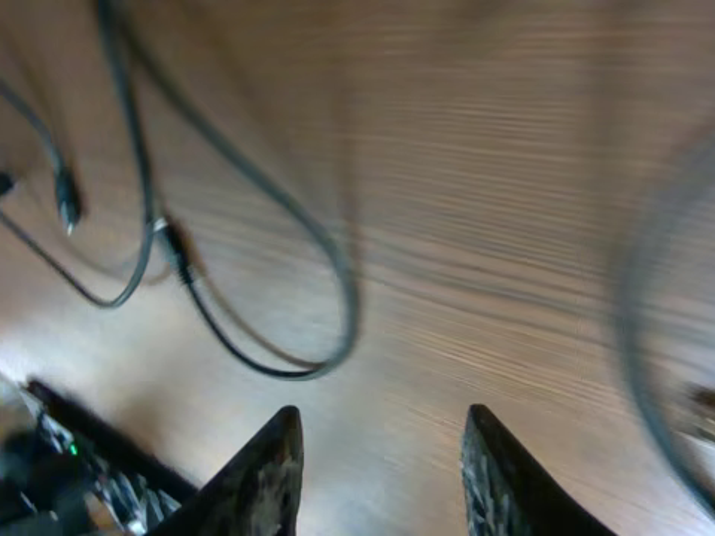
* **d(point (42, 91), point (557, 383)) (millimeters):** 373
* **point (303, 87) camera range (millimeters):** 207
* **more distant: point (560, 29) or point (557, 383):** point (557, 383)
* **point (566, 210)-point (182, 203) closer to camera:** point (566, 210)
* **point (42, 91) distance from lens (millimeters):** 340
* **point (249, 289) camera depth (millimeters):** 294
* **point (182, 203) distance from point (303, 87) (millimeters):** 128
